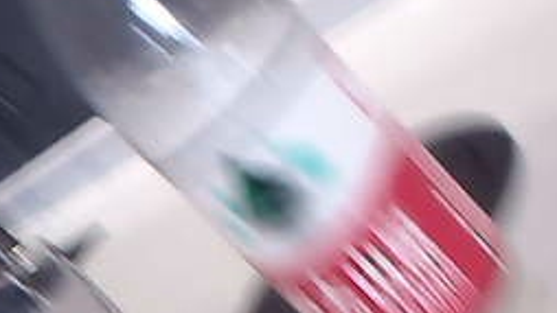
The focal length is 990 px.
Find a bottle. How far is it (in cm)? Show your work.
Position in the image: (174, 33)
Edge pixels: (176, 185), (320, 40)
Apparent size = sqrt((320 - 176)**2 + (185 - 40)**2) = 204 px
Real size ~ 5.6 cm
Distance from the camera = focal length * real size / apparent size = 990 * 5.6 / 204 = 27.2 cm
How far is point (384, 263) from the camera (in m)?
0.271
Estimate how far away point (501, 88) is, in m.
0.496
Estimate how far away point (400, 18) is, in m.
0.716
